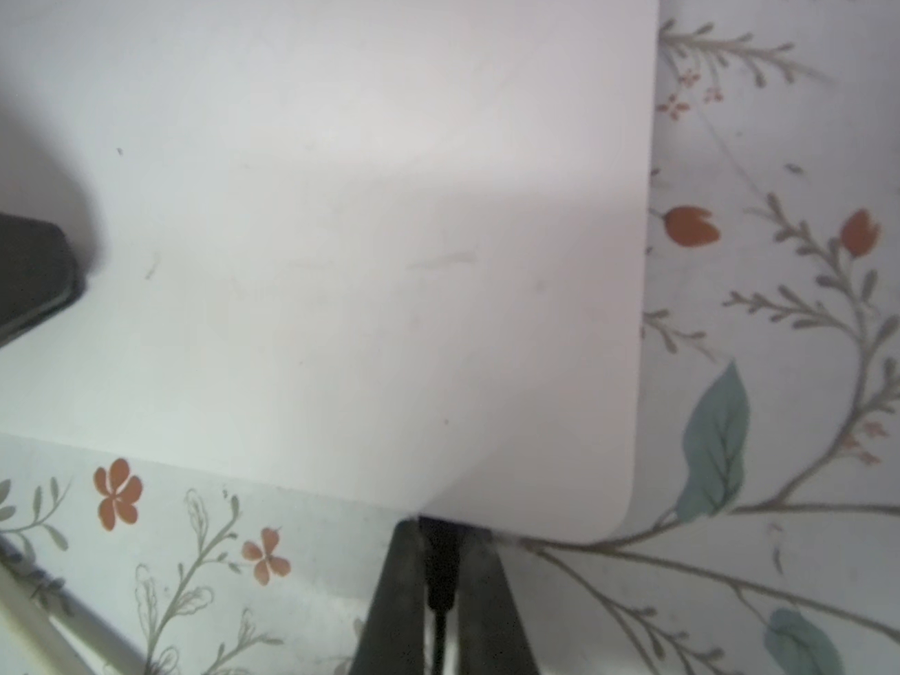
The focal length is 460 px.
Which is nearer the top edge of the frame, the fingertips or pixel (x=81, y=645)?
the fingertips
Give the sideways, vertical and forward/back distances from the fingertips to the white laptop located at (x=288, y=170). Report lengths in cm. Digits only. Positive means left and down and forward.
3.1, -6.7, 2.7
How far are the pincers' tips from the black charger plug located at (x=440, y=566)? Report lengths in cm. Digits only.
0.3
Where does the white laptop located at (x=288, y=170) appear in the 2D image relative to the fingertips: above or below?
above
